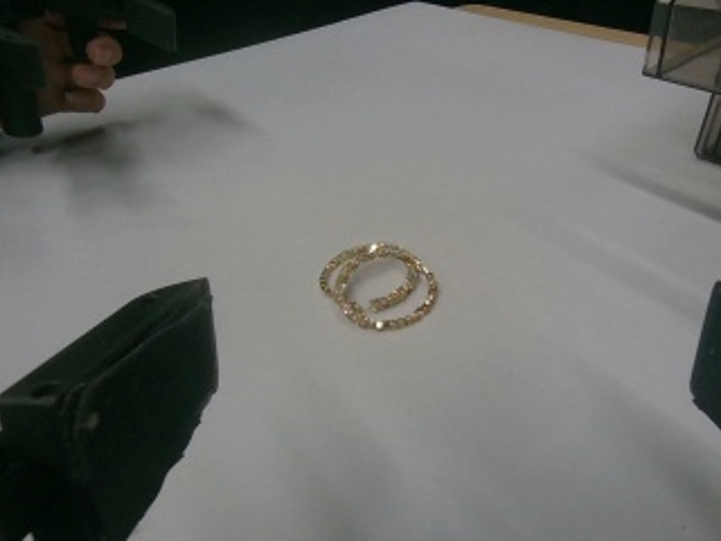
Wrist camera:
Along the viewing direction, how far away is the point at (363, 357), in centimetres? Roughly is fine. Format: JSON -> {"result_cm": 19}
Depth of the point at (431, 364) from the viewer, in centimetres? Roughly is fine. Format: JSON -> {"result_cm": 18}
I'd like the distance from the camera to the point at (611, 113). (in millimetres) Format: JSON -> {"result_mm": 313}
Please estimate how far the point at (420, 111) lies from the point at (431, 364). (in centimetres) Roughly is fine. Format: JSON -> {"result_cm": 23}
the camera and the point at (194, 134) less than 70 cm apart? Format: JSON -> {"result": true}
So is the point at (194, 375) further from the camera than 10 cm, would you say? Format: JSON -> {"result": false}
